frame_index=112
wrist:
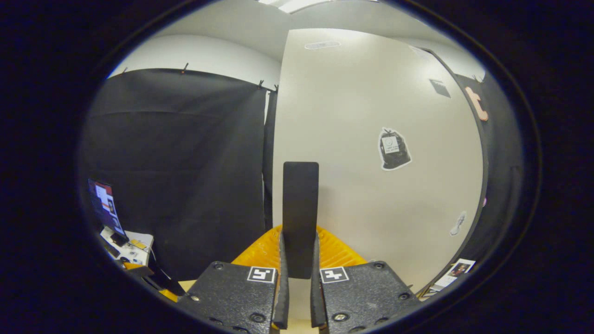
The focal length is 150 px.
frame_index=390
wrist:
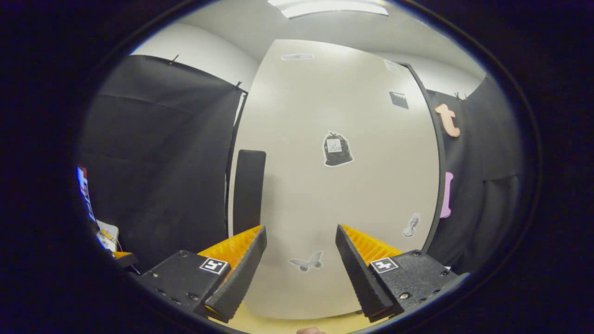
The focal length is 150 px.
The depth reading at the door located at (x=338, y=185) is 0.213 m.
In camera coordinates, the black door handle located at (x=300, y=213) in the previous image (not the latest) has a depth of 0.116 m.
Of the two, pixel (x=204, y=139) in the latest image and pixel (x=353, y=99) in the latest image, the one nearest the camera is pixel (x=353, y=99) in the latest image.
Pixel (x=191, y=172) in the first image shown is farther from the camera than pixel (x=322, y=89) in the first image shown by 0.352 m.
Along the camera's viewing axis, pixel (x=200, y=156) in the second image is 0.423 m out.
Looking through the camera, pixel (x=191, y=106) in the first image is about 0.492 m away.
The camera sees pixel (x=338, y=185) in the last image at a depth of 0.213 m.
